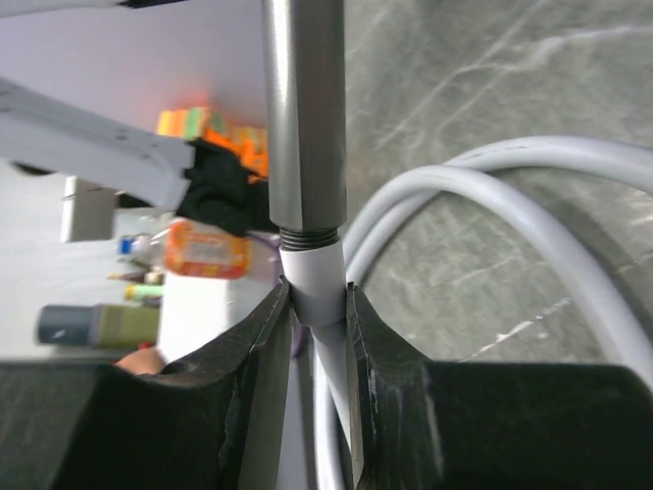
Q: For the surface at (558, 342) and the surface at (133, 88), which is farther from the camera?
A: Farther: the surface at (133, 88)
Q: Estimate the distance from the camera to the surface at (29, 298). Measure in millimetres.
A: It's 2286 millimeters away.
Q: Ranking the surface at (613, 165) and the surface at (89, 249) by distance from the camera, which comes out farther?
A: Probably the surface at (89, 249).
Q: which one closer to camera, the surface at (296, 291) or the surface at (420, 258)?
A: The surface at (296, 291) sits closer.
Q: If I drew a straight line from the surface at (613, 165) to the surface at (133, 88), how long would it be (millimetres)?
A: roughly 691 millimeters
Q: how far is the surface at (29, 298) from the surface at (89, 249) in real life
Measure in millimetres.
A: Roughly 413 millimeters.
